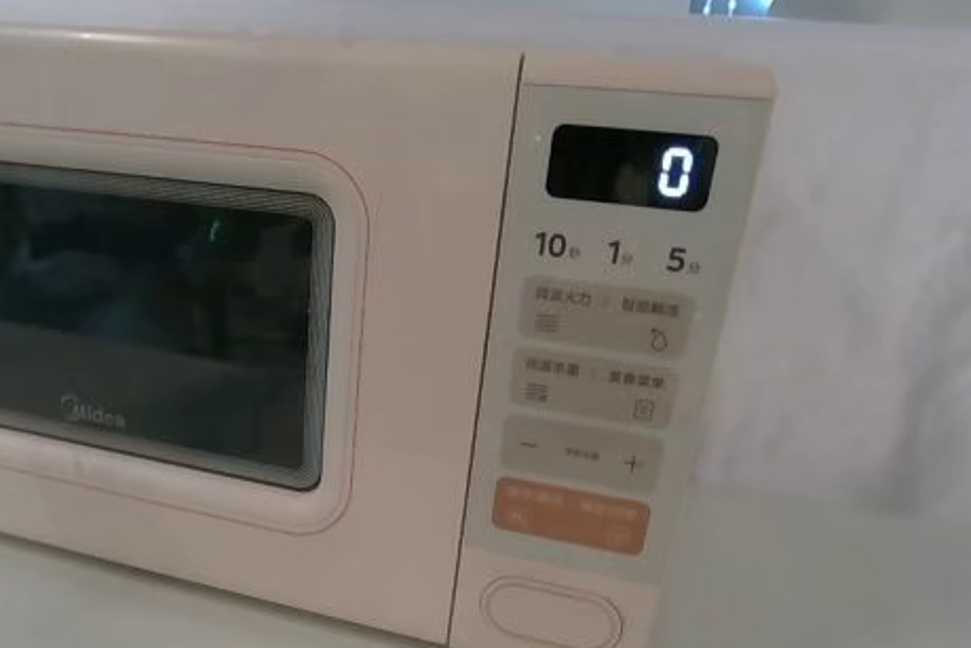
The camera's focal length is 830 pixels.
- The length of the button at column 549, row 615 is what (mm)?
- 57 millimetres.
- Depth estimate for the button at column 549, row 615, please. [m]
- 0.34 metres.
